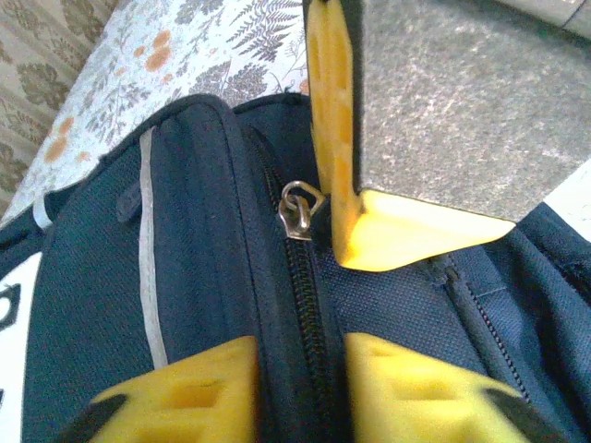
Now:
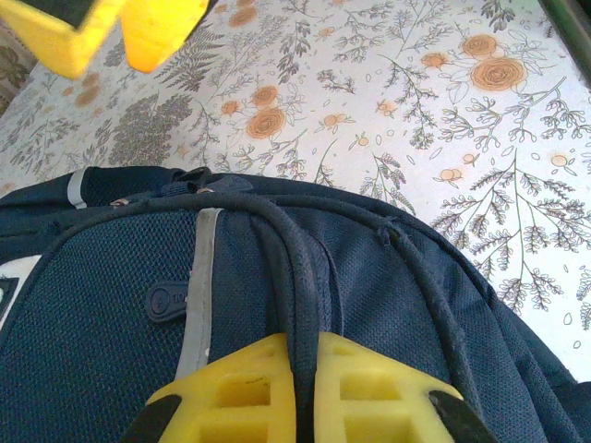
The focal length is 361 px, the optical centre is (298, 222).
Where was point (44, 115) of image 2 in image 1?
[117, 78]
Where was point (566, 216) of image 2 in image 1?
out of view
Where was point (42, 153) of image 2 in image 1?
[113, 122]
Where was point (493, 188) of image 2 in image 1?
out of view
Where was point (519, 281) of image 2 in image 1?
out of view
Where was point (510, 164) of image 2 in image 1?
out of view
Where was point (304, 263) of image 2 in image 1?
moved
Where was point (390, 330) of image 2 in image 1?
moved
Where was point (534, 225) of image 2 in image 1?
out of view
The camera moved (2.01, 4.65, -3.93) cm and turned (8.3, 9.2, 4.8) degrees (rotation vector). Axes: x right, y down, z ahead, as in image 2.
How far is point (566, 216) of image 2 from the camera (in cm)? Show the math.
Match in image 1: out of view, so can't triangulate
Depth ≈ 21.4 cm
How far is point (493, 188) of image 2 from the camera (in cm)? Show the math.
Match in image 1: out of view, so can't triangulate
Depth ≈ 23.8 cm
